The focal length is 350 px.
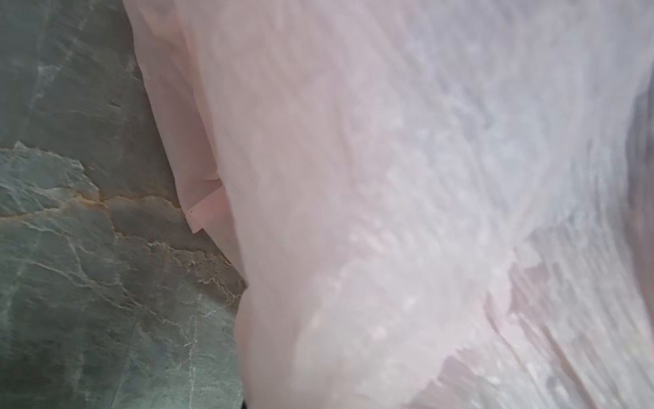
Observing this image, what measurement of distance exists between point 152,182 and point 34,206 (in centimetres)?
3.7

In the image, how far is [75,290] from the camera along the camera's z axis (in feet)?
0.321

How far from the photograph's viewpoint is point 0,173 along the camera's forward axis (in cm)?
8.7

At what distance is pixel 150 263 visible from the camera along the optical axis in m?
0.114

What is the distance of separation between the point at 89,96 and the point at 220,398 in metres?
0.114

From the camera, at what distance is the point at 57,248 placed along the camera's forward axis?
0.096 metres

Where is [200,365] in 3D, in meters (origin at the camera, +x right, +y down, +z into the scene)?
(-0.048, 0.057, 0.124)

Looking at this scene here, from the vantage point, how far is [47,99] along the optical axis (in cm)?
9.6

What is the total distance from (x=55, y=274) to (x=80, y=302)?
1.1 cm

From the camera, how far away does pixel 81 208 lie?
10.1 cm

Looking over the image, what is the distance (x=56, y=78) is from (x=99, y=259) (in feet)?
0.185

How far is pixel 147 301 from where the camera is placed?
0.113 meters

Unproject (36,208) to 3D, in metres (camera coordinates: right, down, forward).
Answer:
(-0.089, 0.001, 0.092)

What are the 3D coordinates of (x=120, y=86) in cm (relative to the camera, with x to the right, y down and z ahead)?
(-7.2, -3.9, 11.1)

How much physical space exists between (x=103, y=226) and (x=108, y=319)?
0.095ft

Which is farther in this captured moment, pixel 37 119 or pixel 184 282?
pixel 184 282

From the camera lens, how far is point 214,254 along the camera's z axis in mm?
131

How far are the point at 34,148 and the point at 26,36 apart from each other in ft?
0.107

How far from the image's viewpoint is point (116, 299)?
0.106 meters
